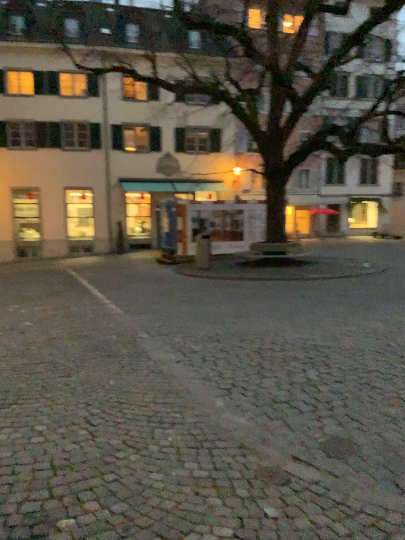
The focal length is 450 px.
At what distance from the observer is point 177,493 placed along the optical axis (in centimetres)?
254

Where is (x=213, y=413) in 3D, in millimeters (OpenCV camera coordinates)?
(94, 1230, 3699)

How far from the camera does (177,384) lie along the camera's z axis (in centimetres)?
436

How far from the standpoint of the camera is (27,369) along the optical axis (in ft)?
15.3

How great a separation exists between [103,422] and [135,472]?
31.3 inches

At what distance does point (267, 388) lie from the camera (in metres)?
4.22

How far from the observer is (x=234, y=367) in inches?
189

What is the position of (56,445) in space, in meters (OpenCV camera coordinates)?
(-0.98, 1.23, 3.05)

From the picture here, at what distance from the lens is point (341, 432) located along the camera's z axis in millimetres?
3334

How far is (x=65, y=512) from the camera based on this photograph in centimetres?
231

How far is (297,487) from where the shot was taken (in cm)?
268

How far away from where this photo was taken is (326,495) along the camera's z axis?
2607mm

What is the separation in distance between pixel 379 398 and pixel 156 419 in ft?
6.32

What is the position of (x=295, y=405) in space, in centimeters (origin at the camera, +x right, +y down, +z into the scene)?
(80, 120, 383)
